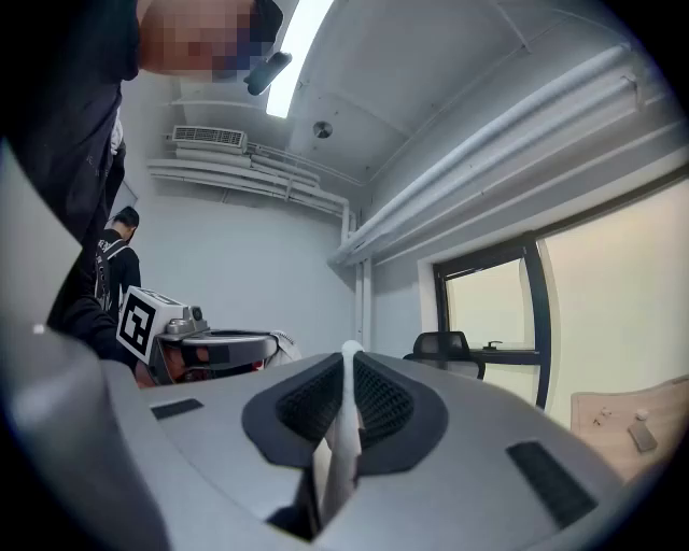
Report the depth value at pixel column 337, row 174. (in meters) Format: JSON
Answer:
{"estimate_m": 2.089}
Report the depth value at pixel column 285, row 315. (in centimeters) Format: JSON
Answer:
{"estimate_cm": 191.4}
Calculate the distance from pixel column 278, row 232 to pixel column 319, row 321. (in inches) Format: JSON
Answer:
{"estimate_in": 52.1}
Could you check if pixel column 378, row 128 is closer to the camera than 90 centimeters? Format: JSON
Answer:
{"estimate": false}
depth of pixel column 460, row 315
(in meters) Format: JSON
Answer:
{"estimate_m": 1.364}
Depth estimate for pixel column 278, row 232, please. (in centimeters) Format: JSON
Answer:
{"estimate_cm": 210.7}
